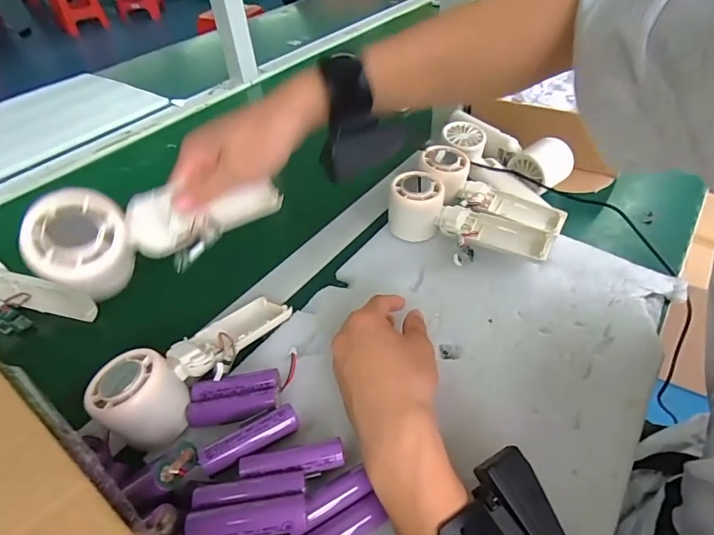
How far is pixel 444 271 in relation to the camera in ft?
1.414

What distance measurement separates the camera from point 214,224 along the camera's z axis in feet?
1.019

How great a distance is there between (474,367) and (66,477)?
28.2 cm

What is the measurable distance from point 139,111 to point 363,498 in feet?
2.386

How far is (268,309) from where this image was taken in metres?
0.408

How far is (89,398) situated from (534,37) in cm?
40.1

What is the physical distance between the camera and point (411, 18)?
1.131 m

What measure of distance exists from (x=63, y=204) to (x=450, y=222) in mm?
322

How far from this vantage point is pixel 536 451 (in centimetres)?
30.7

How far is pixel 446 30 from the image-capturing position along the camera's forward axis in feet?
1.005

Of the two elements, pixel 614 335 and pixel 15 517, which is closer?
pixel 15 517

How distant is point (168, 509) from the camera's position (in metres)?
0.254

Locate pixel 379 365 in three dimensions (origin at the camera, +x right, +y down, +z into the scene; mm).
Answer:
(14, 62, 273)

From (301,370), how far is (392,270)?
0.143 metres

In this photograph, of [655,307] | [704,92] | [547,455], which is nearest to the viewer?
[704,92]

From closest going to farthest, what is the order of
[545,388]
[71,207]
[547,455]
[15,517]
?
[15,517] < [71,207] < [547,455] < [545,388]

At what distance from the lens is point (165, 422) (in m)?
0.313

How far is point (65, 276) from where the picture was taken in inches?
10.37

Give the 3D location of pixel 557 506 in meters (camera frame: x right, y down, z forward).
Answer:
(0.132, 0.158, 0.287)

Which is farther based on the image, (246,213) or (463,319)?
(463,319)

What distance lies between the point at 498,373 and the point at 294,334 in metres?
0.176

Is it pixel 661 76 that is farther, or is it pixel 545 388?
pixel 545 388

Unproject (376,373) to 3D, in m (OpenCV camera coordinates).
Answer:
(0.012, 0.066, 0.270)
